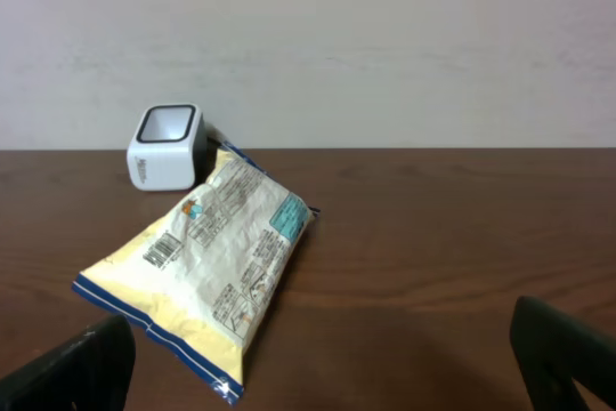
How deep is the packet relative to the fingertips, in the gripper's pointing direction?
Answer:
about 5.5 in
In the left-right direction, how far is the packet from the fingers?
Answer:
left by 3.4 in
